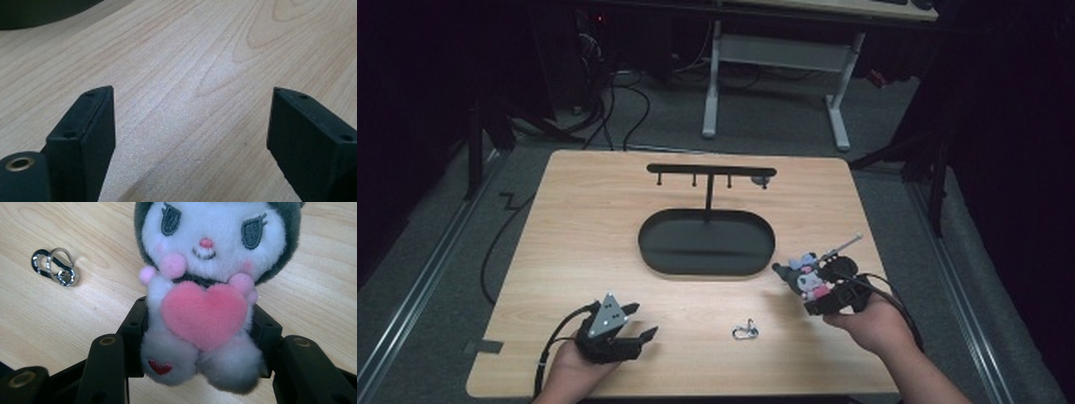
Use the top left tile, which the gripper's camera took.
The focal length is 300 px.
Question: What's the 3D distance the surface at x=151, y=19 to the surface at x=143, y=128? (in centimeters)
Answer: The real-world distance between the surface at x=151, y=19 and the surface at x=143, y=128 is approximately 7.5 cm.

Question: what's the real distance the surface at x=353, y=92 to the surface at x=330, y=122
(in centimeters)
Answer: The distance of the surface at x=353, y=92 from the surface at x=330, y=122 is about 9.0 cm.

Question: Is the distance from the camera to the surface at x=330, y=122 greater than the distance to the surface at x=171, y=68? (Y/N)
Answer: N

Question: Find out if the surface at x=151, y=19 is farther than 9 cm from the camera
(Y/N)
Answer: Y

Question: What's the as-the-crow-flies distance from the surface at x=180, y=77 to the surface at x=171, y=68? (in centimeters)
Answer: The actual distance between the surface at x=180, y=77 and the surface at x=171, y=68 is close to 0.8 cm.

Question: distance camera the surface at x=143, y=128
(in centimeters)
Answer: The z-distance from the camera to the surface at x=143, y=128 is 13.5 cm.

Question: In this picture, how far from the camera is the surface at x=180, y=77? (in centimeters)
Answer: The surface at x=180, y=77 is at a depth of 15.3 cm.

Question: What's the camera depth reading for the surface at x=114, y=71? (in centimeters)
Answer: The depth of the surface at x=114, y=71 is 15.3 cm.

